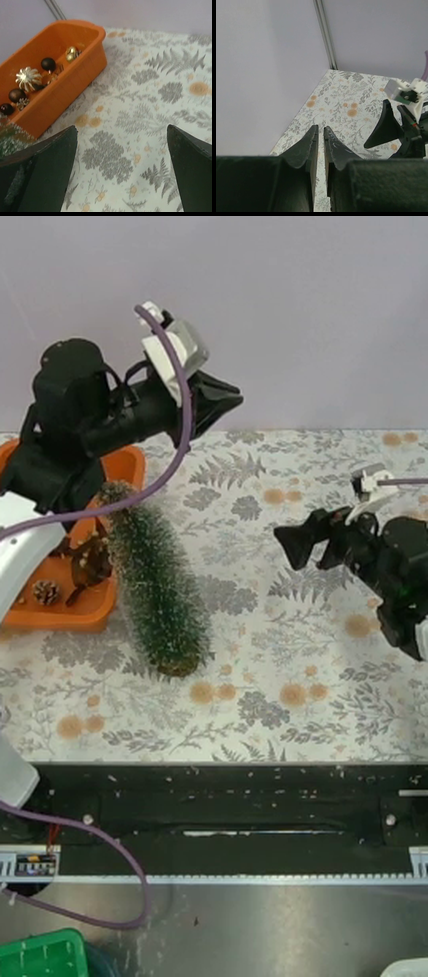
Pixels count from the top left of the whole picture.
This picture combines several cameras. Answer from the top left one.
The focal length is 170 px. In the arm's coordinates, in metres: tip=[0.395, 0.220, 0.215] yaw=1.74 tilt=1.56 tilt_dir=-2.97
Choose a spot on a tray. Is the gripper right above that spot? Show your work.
Tray: pixel (75, 66)
Where the gripper would land: (159, 188)
Error right in the picture ≈ -0.140 m
Error up in the picture ≈ 0.248 m
Picture right, in the arm's axes = (cos(yaw), sin(yaw)) = (cos(1.74), sin(1.74)) = (-0.168, 0.986)
Picture up, in the arm's axes = (-sin(yaw), cos(yaw)) = (-0.986, -0.168)
Move = error right · picture right + error up · picture up = -0.140 · (-0.168, 0.986) + 0.248 · (-0.986, -0.168) = (-0.221, -0.180) m
Goal = tip + move = (0.395, 0.220) + (-0.221, -0.180) = (0.174, 0.040) m
Length of the move = √((-0.221)² + (-0.180)²) = 0.285 m
Lined up (within 0.02 m)? 0.285 ≥ 0.02, so no
